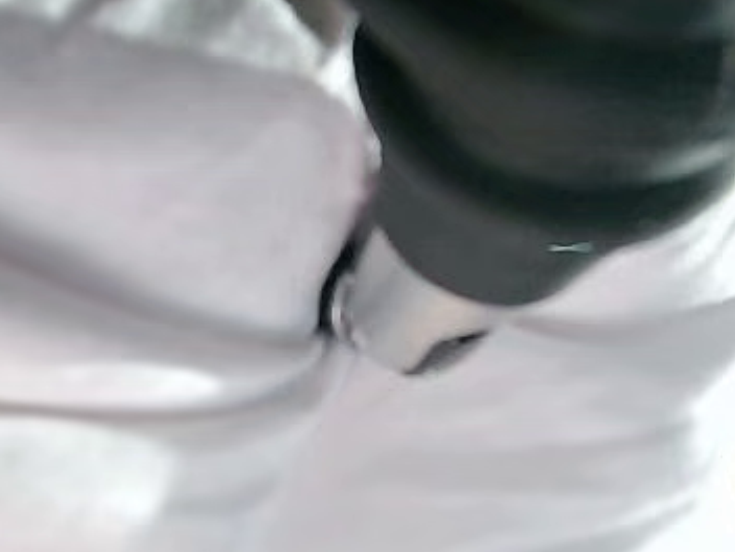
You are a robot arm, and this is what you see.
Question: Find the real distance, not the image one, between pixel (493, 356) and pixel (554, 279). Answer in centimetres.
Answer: 3.9 centimetres.

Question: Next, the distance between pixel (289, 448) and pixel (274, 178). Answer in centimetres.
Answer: 6.1 centimetres.

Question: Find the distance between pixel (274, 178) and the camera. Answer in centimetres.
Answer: 9.8 centimetres.

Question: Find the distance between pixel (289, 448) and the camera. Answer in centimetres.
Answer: 13.3 centimetres.

